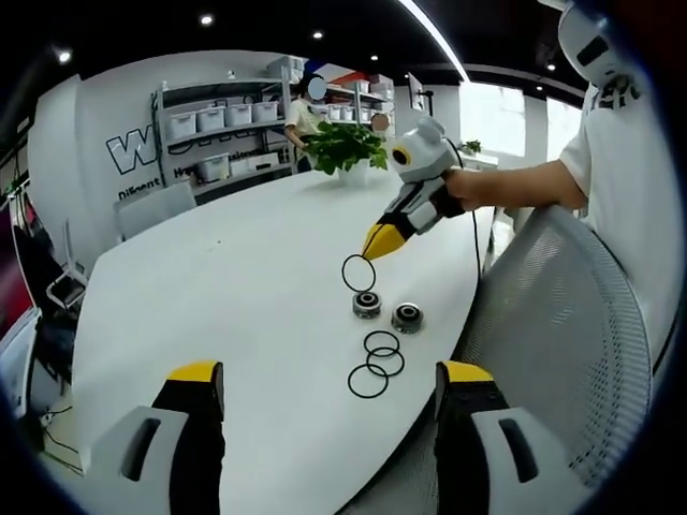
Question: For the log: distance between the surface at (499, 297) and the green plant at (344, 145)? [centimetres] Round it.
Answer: roughly 81 cm

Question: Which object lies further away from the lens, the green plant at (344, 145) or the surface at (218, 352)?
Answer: The green plant at (344, 145) is farther.

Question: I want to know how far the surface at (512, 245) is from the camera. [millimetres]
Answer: Looks like 308 mm.

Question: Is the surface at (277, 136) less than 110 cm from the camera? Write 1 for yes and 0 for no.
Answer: 0

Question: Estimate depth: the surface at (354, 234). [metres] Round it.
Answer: That's 0.54 m.

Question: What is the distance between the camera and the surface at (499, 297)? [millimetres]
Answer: 272 mm or so.

